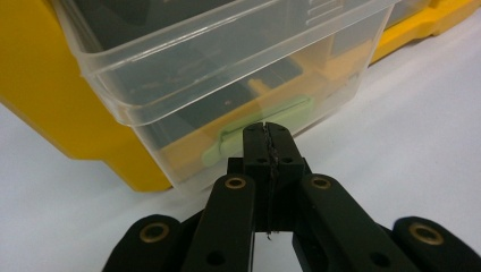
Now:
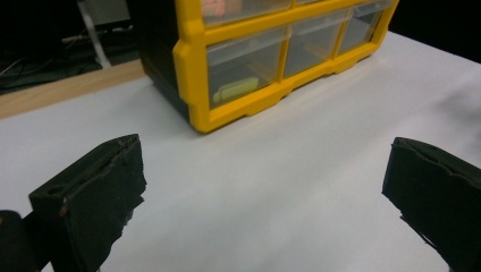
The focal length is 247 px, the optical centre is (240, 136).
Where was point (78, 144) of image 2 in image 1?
out of view
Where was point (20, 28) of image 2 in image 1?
out of view
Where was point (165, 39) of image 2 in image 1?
out of view
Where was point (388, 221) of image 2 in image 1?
out of view
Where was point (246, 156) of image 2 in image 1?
hidden
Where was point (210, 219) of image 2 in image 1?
out of view
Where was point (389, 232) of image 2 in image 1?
out of view
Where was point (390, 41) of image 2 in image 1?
out of view
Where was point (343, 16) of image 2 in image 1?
out of view
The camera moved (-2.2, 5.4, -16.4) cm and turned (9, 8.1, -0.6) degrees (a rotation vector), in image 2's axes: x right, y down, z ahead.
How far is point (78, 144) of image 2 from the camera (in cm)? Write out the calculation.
Match in image 1: out of view, so can't triangulate
Depth by eye ≈ 27.5 cm
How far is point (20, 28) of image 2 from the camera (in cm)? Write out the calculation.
Match in image 1: out of view, so can't triangulate
Depth by eye ≈ 119.6 cm
